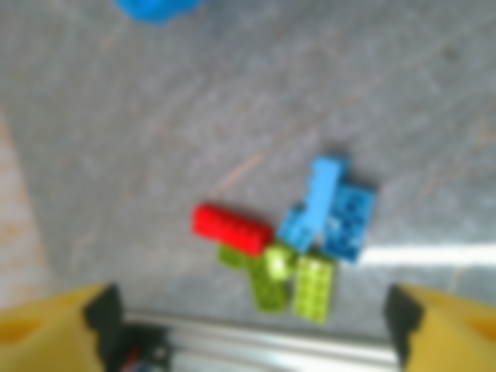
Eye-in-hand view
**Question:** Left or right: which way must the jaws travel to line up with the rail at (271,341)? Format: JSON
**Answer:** {"answer": "right"}

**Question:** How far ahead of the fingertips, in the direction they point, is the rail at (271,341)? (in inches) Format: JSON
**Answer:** {"answer_in": 6.5}

